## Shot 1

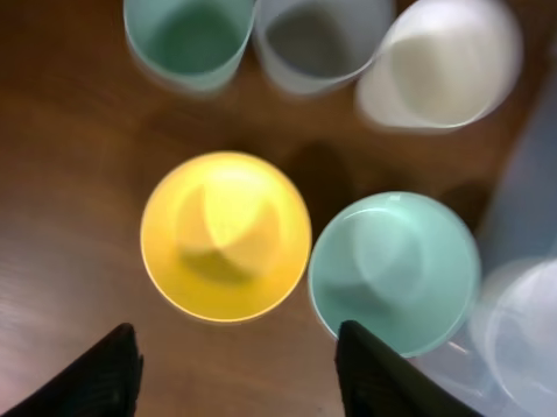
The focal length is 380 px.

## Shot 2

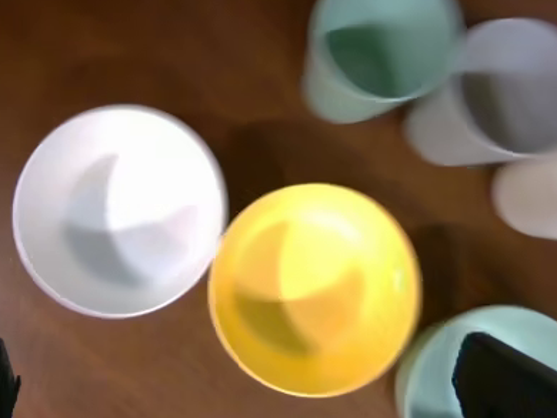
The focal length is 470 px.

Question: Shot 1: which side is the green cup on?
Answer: left

